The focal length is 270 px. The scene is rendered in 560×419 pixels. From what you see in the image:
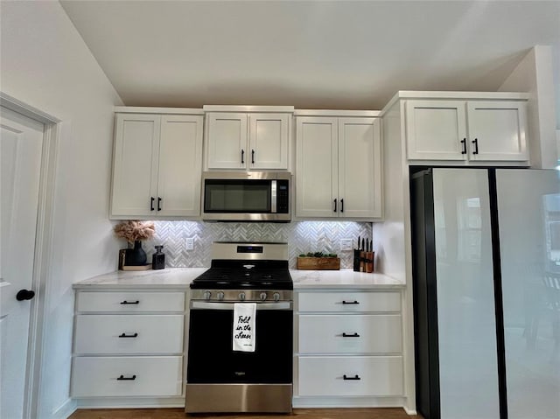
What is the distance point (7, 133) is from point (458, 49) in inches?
122

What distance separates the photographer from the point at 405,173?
2090 millimetres

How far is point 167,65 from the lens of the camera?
7.30 ft

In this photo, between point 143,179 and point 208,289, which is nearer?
point 208,289

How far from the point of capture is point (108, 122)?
235cm

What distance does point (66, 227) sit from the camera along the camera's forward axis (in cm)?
186

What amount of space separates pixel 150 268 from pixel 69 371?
92 centimetres

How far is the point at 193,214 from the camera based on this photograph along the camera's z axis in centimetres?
244

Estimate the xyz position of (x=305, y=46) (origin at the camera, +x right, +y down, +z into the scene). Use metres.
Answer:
(0.20, -1.26, 2.09)

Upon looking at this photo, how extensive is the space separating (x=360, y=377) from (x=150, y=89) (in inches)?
116

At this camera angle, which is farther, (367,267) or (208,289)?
(367,267)

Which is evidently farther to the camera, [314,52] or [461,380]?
[314,52]

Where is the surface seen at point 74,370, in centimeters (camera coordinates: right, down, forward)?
(-144, 113, 191)

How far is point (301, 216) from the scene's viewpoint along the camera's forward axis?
2.45m

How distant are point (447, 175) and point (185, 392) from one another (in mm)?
2325

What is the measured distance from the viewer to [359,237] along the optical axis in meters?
2.70

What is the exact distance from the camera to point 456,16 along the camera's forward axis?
6.27 feet

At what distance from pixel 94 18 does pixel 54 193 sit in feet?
4.07

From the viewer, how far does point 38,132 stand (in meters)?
1.70

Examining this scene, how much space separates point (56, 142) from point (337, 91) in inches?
87.1

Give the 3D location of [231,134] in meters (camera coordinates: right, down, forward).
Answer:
(-0.44, -0.68, 2.45)
